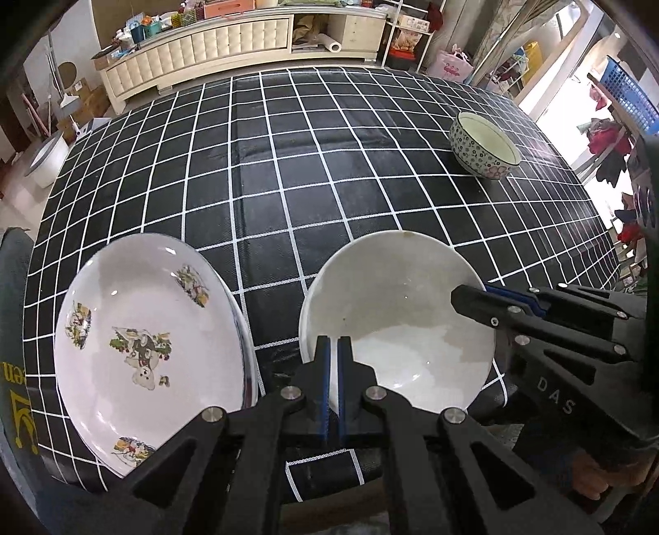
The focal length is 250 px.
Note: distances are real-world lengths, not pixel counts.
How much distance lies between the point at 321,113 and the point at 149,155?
234 mm

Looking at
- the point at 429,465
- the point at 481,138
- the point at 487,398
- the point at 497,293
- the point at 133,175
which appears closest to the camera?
the point at 429,465

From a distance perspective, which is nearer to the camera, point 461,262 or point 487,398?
point 461,262

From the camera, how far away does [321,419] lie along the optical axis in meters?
0.070

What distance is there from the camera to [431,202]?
249 mm

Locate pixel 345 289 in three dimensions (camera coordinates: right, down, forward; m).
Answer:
(0.007, 0.008, 0.147)

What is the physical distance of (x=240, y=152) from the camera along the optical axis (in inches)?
9.55

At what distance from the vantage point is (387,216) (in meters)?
0.233

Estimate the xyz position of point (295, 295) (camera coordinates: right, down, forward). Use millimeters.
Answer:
(-30, 15, 195)

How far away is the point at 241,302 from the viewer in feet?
0.613

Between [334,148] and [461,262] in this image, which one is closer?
[461,262]

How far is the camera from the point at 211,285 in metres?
0.145

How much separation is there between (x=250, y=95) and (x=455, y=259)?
14.08 inches

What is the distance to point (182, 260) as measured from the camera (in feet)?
0.487

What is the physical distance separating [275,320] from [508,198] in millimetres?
337

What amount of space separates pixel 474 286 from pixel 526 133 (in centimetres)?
58.0

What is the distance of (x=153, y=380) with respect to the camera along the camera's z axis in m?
0.134

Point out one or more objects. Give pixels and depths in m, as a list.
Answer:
- white bowl (396, 321): 0.160 m
